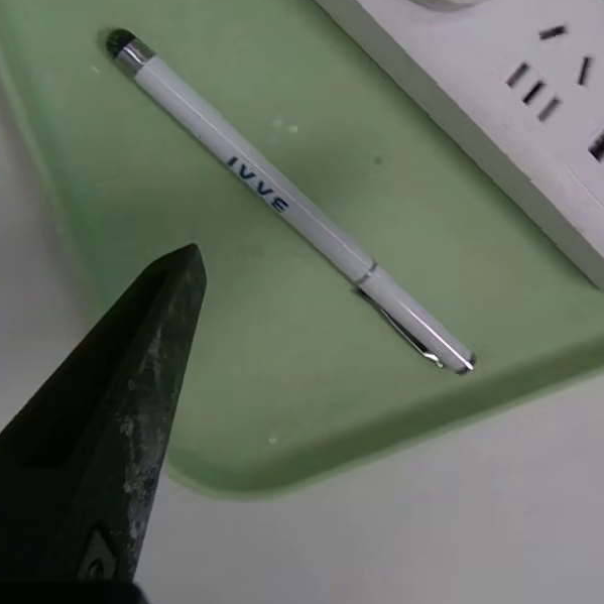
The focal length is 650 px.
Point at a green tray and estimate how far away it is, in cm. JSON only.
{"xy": [311, 392], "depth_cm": 20.4}
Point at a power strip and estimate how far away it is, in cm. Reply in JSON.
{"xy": [526, 70], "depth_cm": 17.1}
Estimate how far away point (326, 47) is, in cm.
18.5
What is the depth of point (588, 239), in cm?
18.8
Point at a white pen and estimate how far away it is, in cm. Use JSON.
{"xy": [132, 54], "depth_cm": 16.6}
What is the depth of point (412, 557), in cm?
22.9
